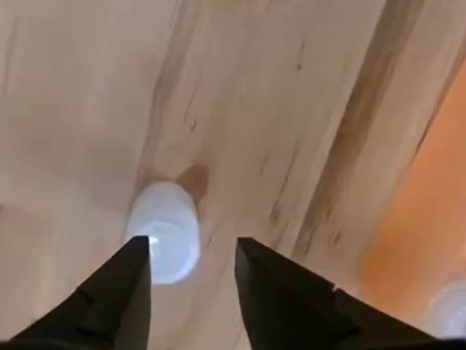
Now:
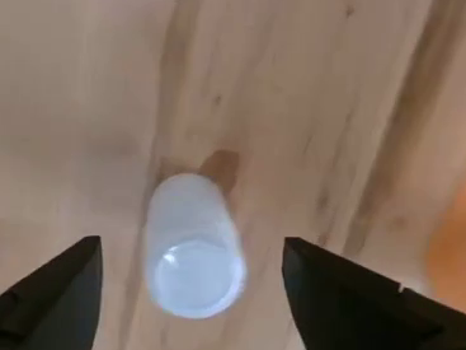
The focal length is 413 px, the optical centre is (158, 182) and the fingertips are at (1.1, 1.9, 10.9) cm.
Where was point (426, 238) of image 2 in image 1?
[358, 253]
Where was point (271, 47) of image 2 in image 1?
[238, 89]
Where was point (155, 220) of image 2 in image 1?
[138, 219]
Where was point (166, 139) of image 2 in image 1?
[152, 154]
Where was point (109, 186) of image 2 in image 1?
[104, 188]
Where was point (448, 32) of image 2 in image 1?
[376, 87]
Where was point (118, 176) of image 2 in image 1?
[112, 181]
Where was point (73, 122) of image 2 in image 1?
[80, 135]
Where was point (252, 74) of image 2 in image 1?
[222, 108]
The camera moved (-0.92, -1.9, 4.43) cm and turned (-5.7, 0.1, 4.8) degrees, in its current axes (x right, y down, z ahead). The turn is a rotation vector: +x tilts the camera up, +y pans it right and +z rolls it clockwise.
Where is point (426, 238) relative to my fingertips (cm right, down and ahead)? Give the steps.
Match in image 1: (358, 253)
Lens distortion: small
Corrected for the turn = (358, 253) rotated by (5.7, -0.1, -4.8) degrees = (359, 195)
Parallax in x = 359 − 426 = -67 px
Pixels from centre = 359 − 158 = 201 px
Depth = (focal length × move right − pixels from centre × move ahead) ÷ parallax = (413 × (-0.92) − 201 × 4.43) ÷ (-67) = (-379.96 − 890.43) ÷ (-67) = -1270.39 ÷ (-67) = 19.0 cm
Right of the camera ≈ 12.5 cm
Down from the camera ≈ 2.6 cm
Offset = (right, down, depth) − fingertips = (12.5, 2.6, 19.0) − (1.1, 1.9, 10.9) = (11.4, 0.7, 8.1) cm
Between the fingers? no
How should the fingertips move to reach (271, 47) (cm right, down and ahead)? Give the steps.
Match in image 1: (238, 89)
Lens distortion: small
Corrected for the turn = (238, 89) rotated by (5.7, -0.1, -4.8) degrees = (230, 38)
Parallax in x = 230 − 271 = -41 px
Pixels from centre = 230 − 158 = 72 px
Depth = (focal length × move right − pixels from centre × move ahead) ÷ parallax = (413 × (-0.92) − 72 × 4.43) ÷ (-41) = (-379.96 − 318.96) ÷ (-41) = -698.92 ÷ (-41) = 17.0 cm
Right of the camera = (x − centre x) × depth ÷ focal length = (271 − 158) × 17.0 ÷ 413 = 4.7 cm
Down from the camera = (y − centre y) × depth ÷ focal length = (47 − 182) × 17.0 ÷ 413 = -5.6 cm
Offset = (right, down, depth) − fingertips = (4.7, -5.6, 17.0) − (1.1, 1.9, 10.9) = (3.6, -7.5, 6.1) cm
Between the fingers? no
